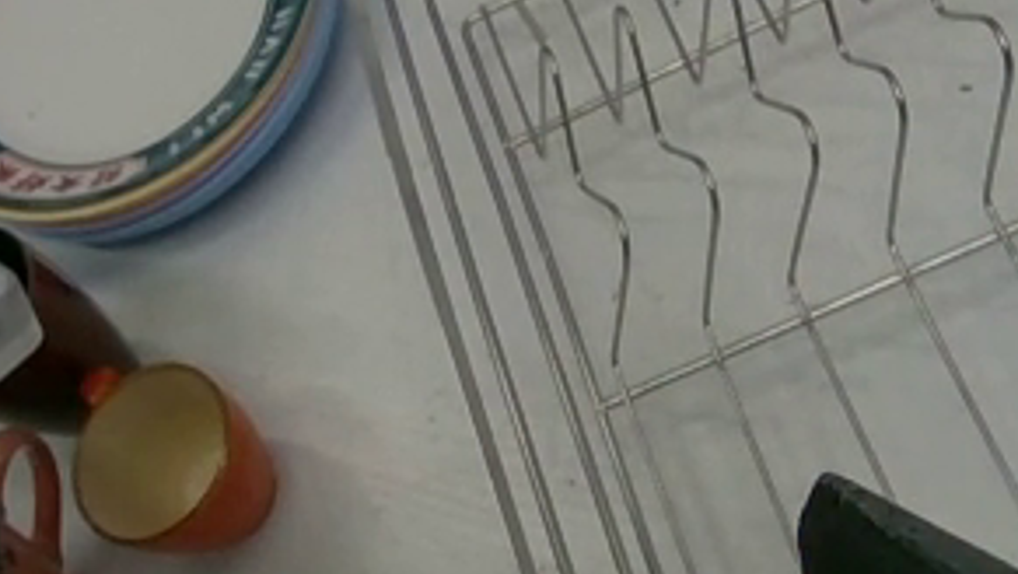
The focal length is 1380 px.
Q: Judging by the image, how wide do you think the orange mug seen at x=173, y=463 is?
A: 6.7 centimeters
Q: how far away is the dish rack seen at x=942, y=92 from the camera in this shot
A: 44.6 centimeters
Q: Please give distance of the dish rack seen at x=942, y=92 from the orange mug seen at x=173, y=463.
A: 28.0 centimeters
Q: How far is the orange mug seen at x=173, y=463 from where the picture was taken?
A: 46.0 centimeters
